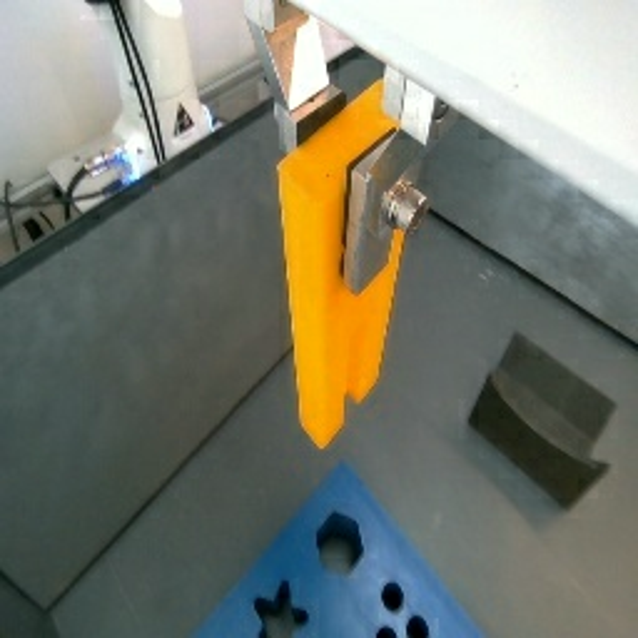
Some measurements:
What's the camera's distance to the spot at x=115, y=113 in centimetres? Format: JSON
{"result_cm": 82.9}
What's the camera's distance to the spot at x=38, y=454 in centimetres? Format: JSON
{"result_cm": 36.2}
What's the camera's distance to the spot at x=18, y=412 in centimetres? Format: JSON
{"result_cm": 35.5}
What's the camera's distance to the spot at x=282, y=257 in centimetres? Format: JSON
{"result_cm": 50.7}
What's the camera's distance to the spot at x=218, y=487 in centimetres? Format: JSON
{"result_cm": 42.5}
